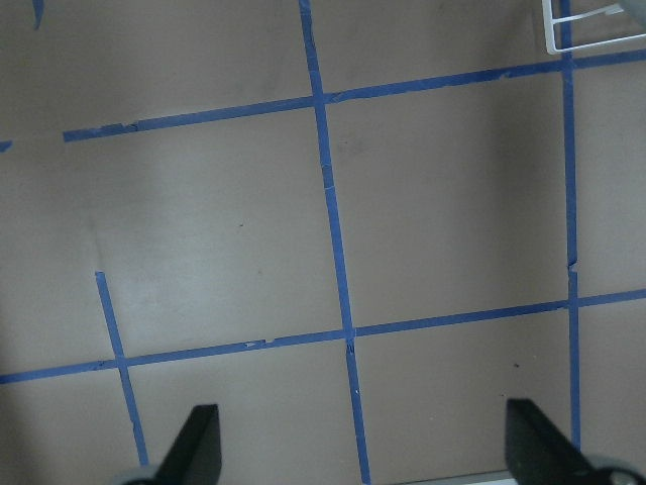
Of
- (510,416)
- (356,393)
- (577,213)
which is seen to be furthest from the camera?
(356,393)

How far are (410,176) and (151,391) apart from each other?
358 millimetres

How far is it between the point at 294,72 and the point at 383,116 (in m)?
0.094

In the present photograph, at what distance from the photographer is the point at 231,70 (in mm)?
443

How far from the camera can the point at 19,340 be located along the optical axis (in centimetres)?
49.8

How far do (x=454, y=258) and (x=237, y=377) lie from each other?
0.263 meters

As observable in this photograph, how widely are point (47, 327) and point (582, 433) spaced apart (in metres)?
0.595

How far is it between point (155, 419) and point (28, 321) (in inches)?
6.71

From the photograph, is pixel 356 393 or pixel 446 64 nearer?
pixel 446 64

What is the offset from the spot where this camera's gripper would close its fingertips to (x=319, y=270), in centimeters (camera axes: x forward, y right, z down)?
(32.3, -1.8, -2.9)

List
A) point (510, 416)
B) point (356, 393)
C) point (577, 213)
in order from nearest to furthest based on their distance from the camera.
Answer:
1. point (510, 416)
2. point (577, 213)
3. point (356, 393)

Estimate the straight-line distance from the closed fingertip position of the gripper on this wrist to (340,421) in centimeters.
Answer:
38.5

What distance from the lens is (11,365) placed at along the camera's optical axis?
1.654ft

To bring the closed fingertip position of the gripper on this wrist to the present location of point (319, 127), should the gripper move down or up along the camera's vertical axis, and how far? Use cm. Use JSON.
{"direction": "up", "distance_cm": 16.8}

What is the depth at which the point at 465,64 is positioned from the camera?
441 mm

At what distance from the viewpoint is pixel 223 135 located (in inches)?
17.91

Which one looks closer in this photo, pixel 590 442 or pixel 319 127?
pixel 319 127

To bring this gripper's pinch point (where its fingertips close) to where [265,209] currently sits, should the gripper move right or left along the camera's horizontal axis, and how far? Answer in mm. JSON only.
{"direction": "left", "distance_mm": 71}

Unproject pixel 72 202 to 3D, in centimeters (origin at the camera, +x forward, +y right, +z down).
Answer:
(46.8, -25.2, -4.0)

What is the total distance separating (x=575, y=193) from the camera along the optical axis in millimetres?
467

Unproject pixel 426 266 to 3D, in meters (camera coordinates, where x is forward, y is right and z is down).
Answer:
(0.482, 0.104, 0.024)

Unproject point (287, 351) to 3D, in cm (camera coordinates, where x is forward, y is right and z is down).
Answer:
(50.1, -4.1, 11.6)

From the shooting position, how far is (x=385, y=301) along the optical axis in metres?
0.490

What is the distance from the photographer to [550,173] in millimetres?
463

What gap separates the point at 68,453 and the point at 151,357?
0.157 metres

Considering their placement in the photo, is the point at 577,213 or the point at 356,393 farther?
the point at 356,393

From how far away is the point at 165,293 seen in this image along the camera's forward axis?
48.8 centimetres
